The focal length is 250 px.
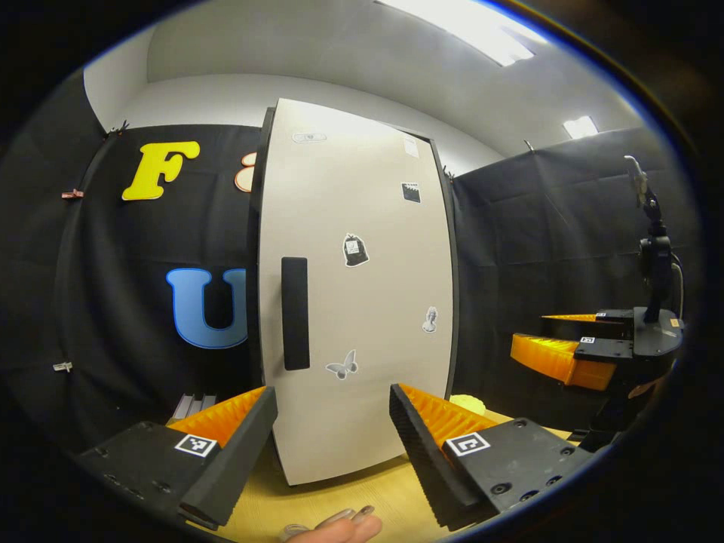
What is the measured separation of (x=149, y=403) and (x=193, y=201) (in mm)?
877

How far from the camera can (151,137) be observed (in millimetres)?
556

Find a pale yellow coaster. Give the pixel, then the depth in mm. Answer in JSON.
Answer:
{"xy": [471, 403], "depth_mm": 654}

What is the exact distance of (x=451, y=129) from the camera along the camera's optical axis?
1.538 metres

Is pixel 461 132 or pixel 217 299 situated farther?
pixel 461 132

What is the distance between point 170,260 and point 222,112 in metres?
0.818

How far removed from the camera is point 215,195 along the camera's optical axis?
699 millimetres

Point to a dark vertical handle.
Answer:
(296, 313)

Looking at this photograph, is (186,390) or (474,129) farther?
(474,129)

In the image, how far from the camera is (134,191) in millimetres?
534

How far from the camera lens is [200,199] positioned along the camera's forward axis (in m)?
0.670

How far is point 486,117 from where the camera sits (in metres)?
1.332

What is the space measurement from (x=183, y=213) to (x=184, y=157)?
0.281m

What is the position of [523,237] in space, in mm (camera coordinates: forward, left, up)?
(1029, -837, 199)

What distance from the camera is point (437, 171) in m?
0.476

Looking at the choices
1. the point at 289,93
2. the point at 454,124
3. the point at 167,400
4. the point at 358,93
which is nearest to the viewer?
the point at 167,400

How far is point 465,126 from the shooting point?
1.527 meters

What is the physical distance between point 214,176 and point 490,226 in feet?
4.439

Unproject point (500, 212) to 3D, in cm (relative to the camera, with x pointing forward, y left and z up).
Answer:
(113.6, -76.8, 36.4)
